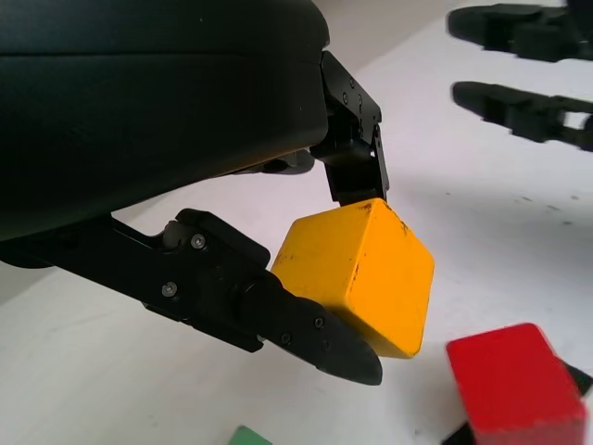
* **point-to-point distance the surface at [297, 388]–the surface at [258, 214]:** 20 cm
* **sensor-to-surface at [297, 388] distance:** 26 cm
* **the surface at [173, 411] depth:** 29 cm
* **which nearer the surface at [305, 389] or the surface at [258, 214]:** the surface at [305, 389]
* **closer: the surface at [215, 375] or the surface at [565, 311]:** the surface at [565, 311]
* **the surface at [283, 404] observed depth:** 26 cm
